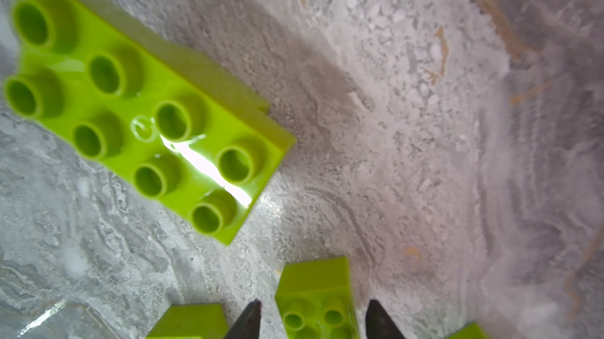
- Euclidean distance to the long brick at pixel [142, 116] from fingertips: 87 mm
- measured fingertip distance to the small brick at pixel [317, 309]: 4 mm
